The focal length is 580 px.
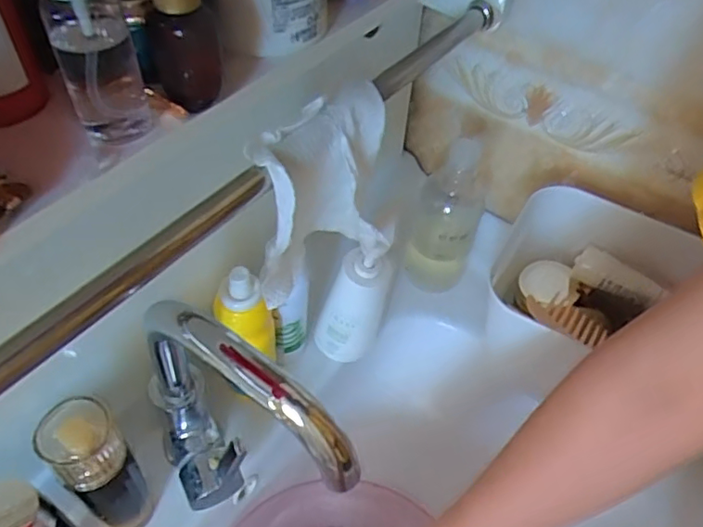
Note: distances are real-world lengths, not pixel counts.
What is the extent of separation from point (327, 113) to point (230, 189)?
0.298ft

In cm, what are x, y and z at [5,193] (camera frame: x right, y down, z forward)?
(-12.8, -2.6, 21.5)

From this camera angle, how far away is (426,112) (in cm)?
67.8

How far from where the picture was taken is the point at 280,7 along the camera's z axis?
0.922ft

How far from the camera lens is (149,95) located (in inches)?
10.03

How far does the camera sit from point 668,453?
35.1 centimetres

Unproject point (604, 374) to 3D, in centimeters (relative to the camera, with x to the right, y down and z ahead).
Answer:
(15.4, 6.8, 35.5)

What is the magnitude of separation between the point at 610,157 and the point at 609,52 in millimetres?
102

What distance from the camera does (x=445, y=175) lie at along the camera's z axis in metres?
0.597

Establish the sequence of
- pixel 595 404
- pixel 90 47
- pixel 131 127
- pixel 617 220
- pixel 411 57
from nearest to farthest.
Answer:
pixel 90 47 → pixel 131 127 → pixel 595 404 → pixel 411 57 → pixel 617 220

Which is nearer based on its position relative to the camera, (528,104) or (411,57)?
(411,57)

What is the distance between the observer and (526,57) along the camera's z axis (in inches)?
22.19

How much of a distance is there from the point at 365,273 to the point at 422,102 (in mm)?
260

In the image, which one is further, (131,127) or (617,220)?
(617,220)

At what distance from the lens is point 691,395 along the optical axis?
32.6 cm

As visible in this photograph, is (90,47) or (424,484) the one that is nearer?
(90,47)

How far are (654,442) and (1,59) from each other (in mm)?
389

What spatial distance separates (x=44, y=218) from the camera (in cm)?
22.0

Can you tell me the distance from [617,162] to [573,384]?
0.287 m

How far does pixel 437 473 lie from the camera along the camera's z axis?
2.151ft

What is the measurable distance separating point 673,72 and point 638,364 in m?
0.276

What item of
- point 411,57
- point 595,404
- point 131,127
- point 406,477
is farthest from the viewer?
point 406,477

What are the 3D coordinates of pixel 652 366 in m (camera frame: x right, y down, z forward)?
(0.172, 0.058, 0.333)
